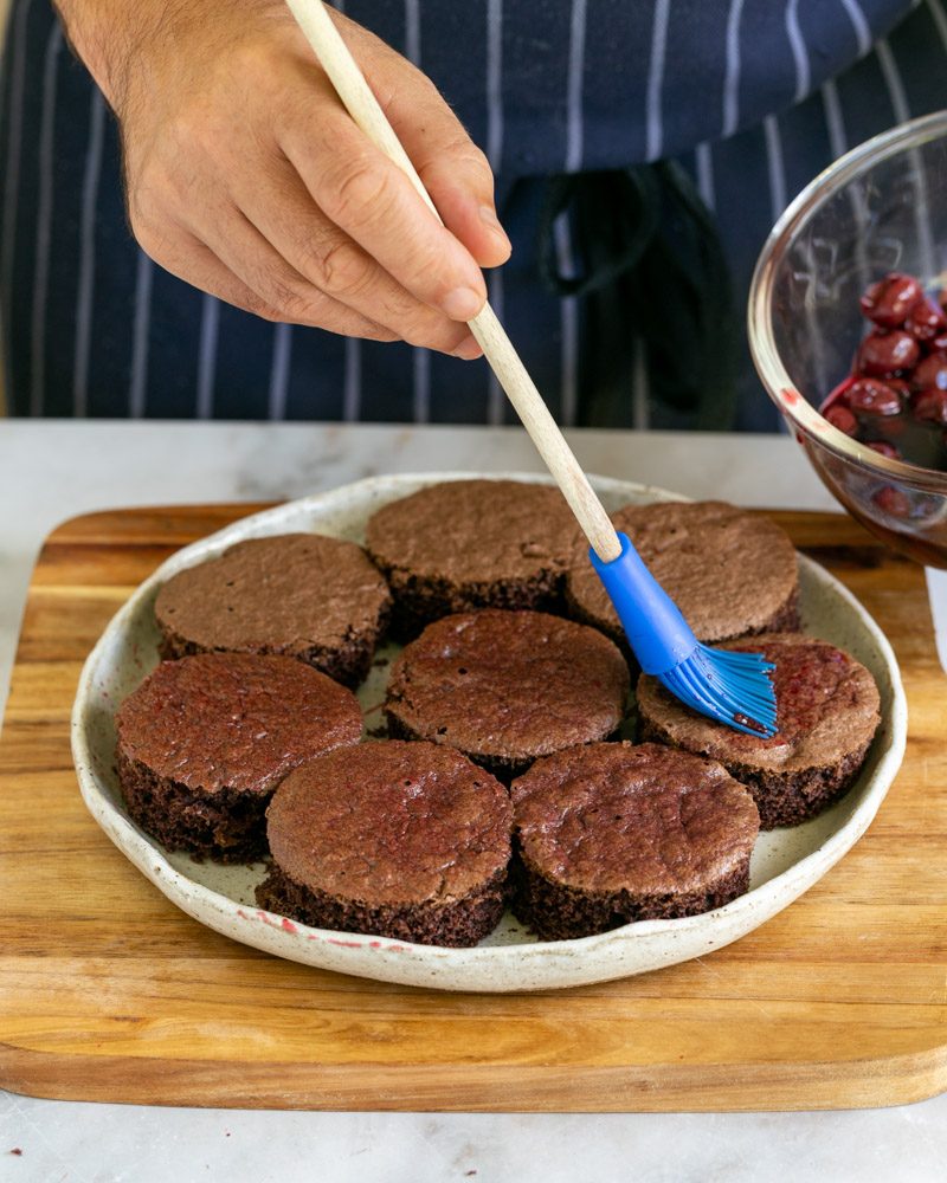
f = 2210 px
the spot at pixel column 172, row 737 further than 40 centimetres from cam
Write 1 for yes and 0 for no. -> 1
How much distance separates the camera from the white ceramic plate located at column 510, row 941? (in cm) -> Depth: 66.1 centimetres.
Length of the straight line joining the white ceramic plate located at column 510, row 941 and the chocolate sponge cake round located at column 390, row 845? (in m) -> About 0.048 metres apart.
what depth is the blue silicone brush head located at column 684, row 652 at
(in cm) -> Maybe 69.1 centimetres.
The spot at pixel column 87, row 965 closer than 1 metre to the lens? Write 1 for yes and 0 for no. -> 1
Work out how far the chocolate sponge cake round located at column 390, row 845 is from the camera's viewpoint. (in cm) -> Looks like 64.9 centimetres.
